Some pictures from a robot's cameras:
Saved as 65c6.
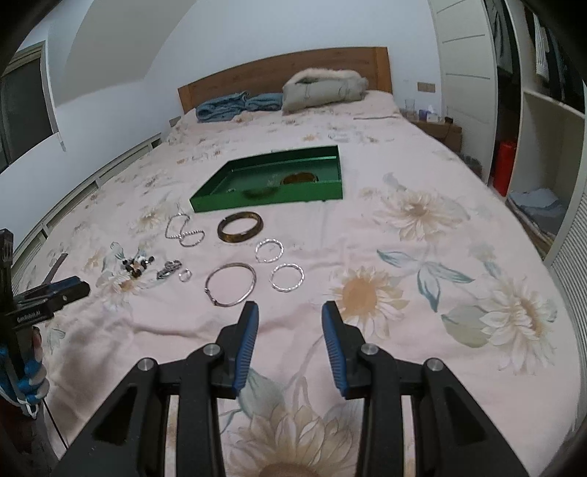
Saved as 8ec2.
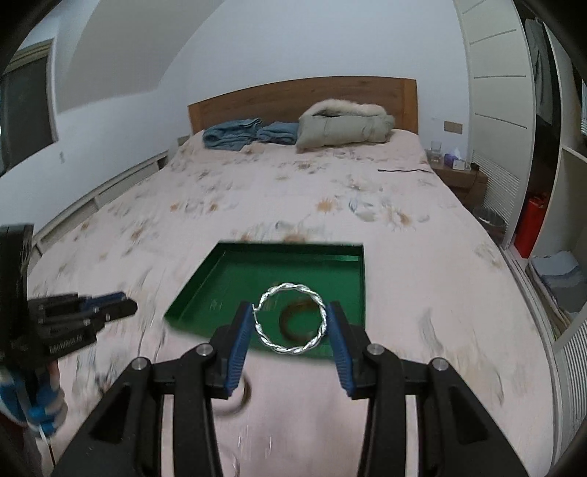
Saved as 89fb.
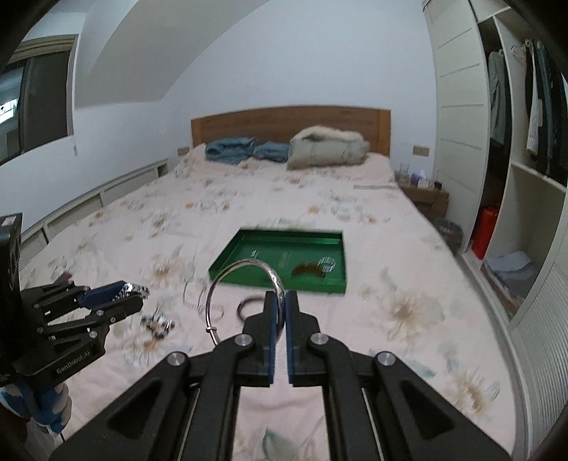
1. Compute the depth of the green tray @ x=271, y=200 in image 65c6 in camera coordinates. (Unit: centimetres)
approximately 39.1 centimetres
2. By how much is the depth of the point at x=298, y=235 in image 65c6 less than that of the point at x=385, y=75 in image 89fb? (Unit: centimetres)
96.8 centimetres
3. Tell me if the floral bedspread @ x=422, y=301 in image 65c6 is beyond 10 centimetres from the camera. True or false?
true
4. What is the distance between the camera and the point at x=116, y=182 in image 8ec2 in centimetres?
approximately 146.4 centimetres
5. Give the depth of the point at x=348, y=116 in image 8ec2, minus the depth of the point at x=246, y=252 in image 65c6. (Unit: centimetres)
73.4 centimetres
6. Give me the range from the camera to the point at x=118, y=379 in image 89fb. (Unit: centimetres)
approximately 23.5 centimetres
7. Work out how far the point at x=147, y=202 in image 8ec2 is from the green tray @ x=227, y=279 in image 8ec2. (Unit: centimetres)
approximately 80.4 centimetres
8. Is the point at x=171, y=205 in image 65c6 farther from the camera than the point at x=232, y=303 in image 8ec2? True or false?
true
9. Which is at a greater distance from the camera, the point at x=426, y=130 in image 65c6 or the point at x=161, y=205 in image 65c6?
the point at x=426, y=130 in image 65c6
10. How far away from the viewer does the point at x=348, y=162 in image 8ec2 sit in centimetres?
approximately 95.2 centimetres
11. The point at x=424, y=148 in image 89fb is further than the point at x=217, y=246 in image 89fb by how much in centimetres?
approximately 89.8 centimetres
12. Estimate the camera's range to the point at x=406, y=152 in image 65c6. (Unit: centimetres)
approximately 49.8 centimetres
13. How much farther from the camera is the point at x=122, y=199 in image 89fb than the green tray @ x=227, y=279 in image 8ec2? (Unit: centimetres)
70.1 centimetres
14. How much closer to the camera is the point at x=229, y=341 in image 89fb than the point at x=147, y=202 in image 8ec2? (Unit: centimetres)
83.1 centimetres
